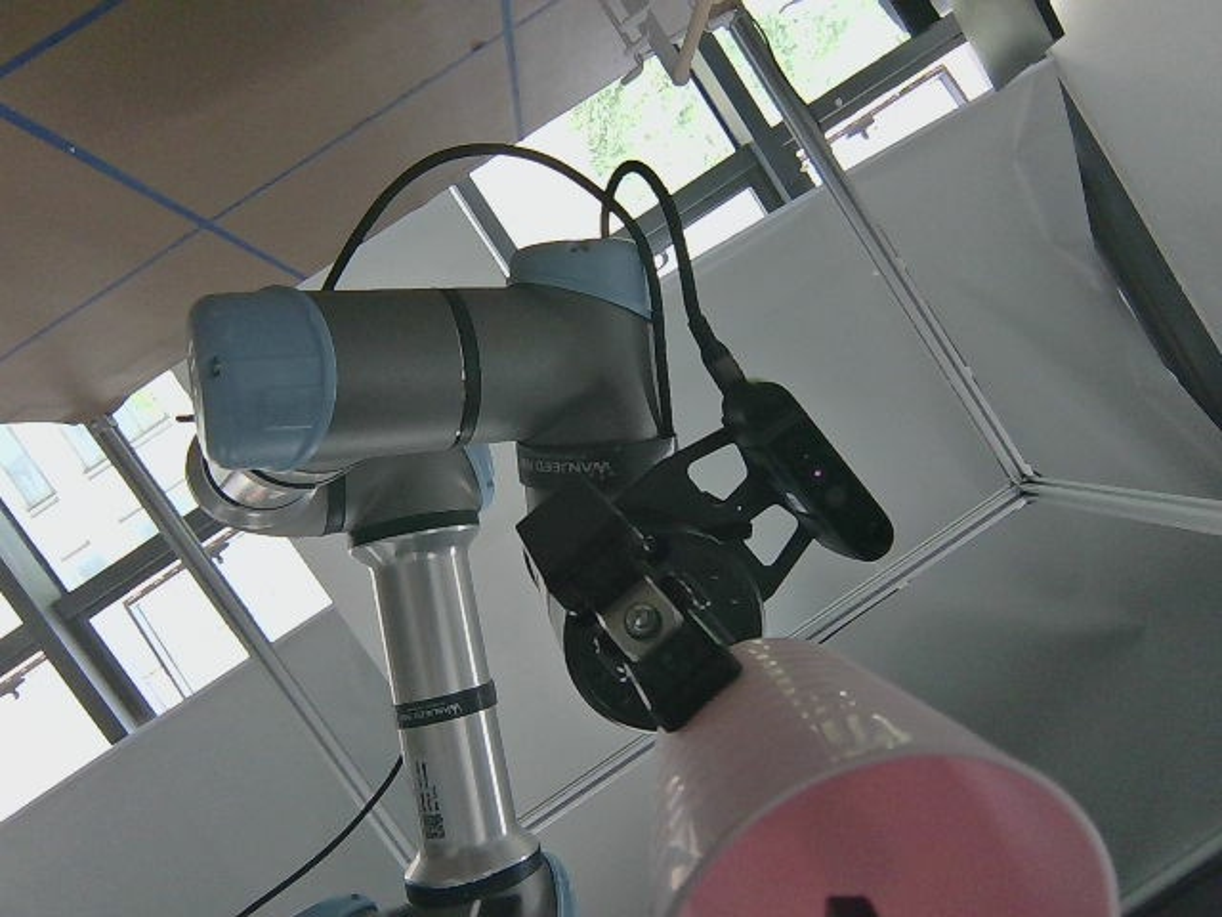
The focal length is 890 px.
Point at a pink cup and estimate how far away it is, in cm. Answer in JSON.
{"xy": [804, 830], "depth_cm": 17.2}
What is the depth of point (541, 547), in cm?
26.1
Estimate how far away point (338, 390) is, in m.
0.374
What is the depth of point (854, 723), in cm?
14.7
